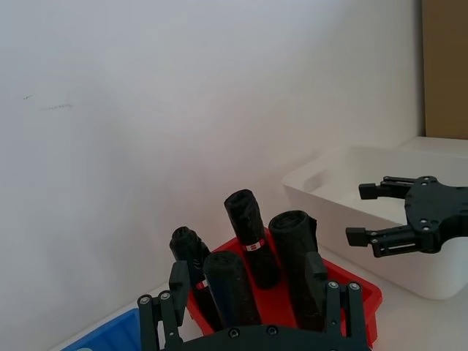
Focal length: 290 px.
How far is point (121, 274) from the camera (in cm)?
49.3
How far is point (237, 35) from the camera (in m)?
0.528
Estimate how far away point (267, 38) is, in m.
0.559
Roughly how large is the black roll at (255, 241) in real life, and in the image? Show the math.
True size: about 15.7 cm
Opposite edges: (236, 192), (272, 286)
Size in the image = sqrt((272 - 236)^2 + (286 - 192)^2) = 101 px
